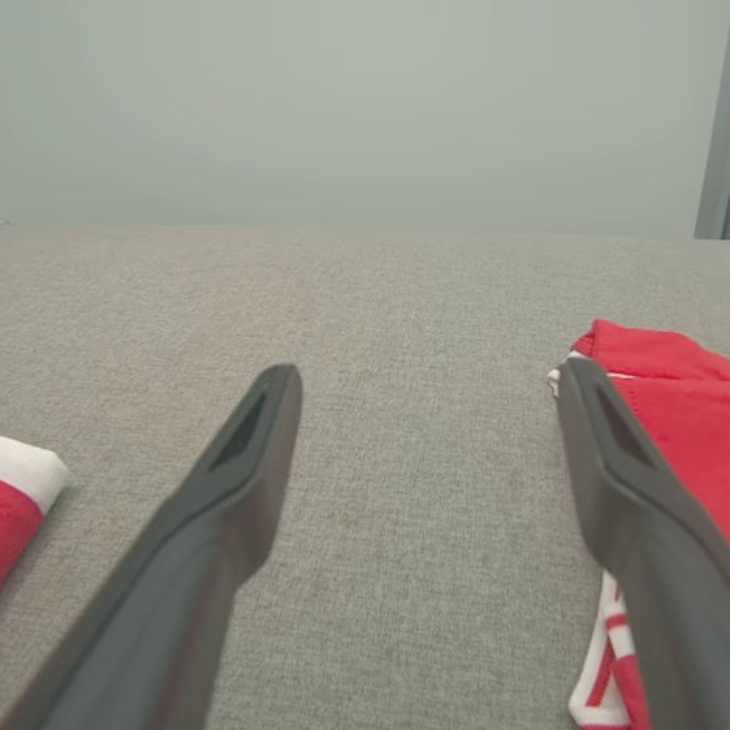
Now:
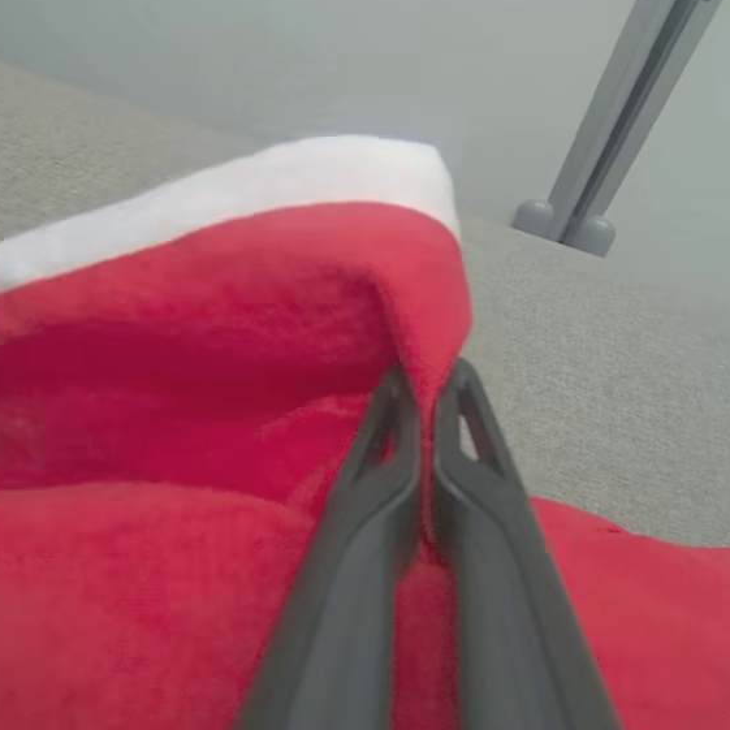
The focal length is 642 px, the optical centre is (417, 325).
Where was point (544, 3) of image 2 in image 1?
[649, 72]
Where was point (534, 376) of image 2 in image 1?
out of view
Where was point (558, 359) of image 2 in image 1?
out of view
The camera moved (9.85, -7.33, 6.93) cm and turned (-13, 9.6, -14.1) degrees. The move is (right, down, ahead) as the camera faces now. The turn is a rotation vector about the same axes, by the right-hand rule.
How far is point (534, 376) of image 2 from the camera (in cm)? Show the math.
In image 1: out of view, so can't triangulate
Depth by eye ~ 32.4 cm
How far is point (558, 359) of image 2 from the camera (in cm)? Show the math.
In image 1: out of view, so can't triangulate
Depth by eye ~ 34.0 cm
